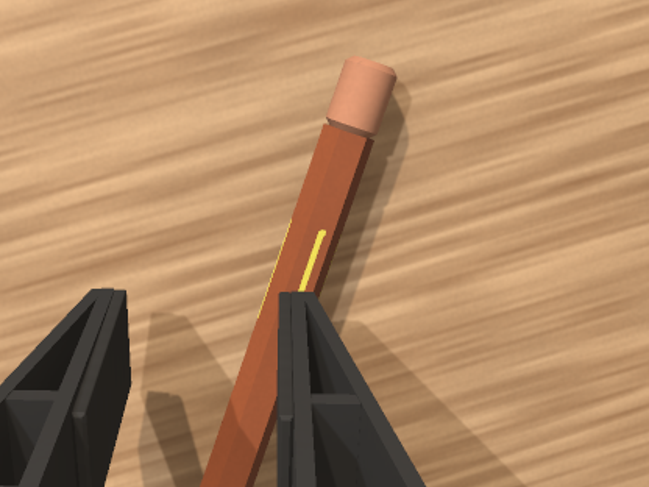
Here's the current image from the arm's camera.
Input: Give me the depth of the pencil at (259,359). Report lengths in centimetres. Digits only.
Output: 14.2
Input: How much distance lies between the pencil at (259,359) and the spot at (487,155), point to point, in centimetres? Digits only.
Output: 4.9
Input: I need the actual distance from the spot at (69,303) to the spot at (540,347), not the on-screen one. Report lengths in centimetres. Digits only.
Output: 7.9
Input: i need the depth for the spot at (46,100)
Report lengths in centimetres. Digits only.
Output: 13.7
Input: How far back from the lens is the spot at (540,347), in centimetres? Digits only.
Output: 15.8
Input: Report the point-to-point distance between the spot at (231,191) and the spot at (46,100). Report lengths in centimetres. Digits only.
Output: 3.2
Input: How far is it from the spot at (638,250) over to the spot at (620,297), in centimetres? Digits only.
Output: 0.9
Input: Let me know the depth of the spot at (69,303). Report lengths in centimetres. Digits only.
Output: 14.4
